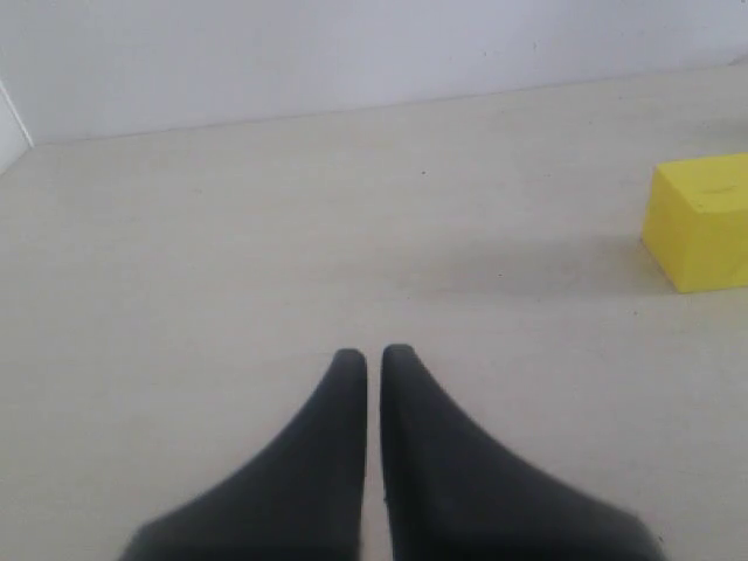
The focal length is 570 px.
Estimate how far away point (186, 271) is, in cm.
43.1
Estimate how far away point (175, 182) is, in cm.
55.0
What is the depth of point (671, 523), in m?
0.246
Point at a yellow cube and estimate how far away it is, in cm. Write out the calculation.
Pixel: (701, 221)
Opposite edges: (694, 159), (694, 291)
Size in pixels = 291 - 159 = 132 px
Actual size: about 8.3 cm
Distance = focal length * actual size / size in pixels = 570 * 8.3 / 132 = 35.8 cm
